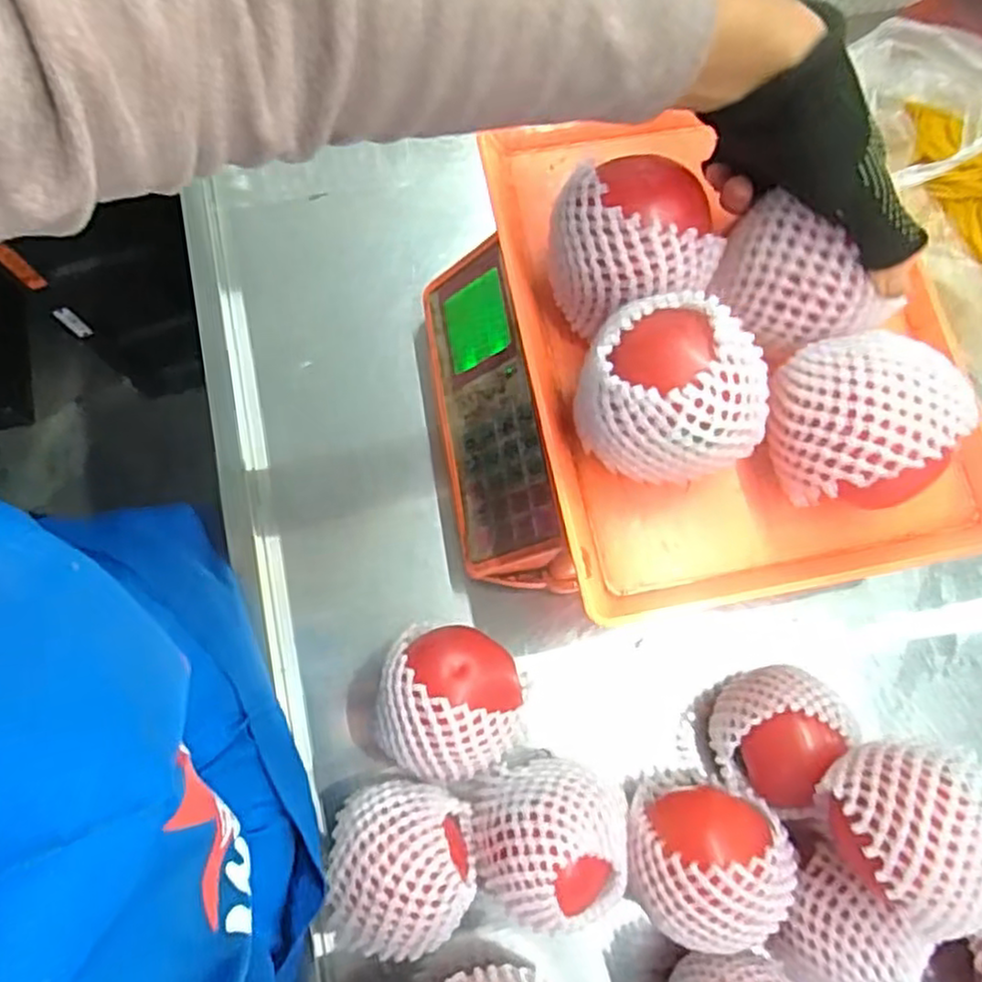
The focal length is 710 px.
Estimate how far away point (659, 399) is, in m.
0.30
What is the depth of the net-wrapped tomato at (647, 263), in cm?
36.4
